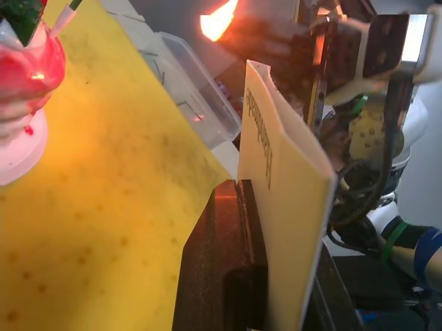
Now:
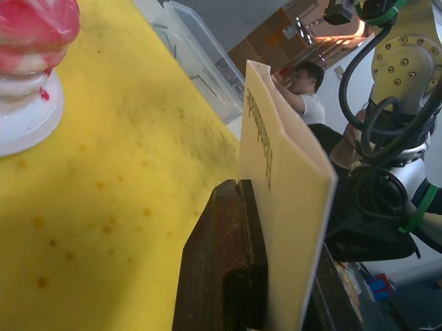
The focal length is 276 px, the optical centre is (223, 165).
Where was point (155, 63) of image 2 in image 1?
[142, 91]
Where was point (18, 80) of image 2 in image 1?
[3, 122]
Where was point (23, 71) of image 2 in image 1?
[7, 116]
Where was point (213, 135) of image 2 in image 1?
[196, 161]
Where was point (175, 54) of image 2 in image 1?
[163, 81]
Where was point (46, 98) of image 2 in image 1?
[30, 133]
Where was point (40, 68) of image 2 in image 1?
[24, 112]
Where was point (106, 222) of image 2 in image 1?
[81, 252]
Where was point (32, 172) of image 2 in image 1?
[11, 206]
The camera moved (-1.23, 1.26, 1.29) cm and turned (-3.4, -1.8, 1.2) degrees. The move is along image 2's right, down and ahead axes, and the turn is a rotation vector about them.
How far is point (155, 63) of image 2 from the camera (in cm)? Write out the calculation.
In image 1: (142, 91)
Lens distortion: small
Without the rotation = (142, 91) rotated by (3.4, 1.8, -1.2) degrees = (148, 76)
Parallax in y = 76 - 63 = 13 px
Pixels from centre = 76 - 165 = -89 px
Depth = (focal length * move down - pixels from centre * move ahead) / parallax = (276 * 1.26 - (-89) * 1.29) / 13 = (347.76 - (-114.81)) / 13 = 462.57 / 13 = 35.6 cm
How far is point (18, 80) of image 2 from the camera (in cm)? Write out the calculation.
In image 1: (3, 122)
Lens distortion: too large to triangulate
Depth by eye ≈ 12.8 cm
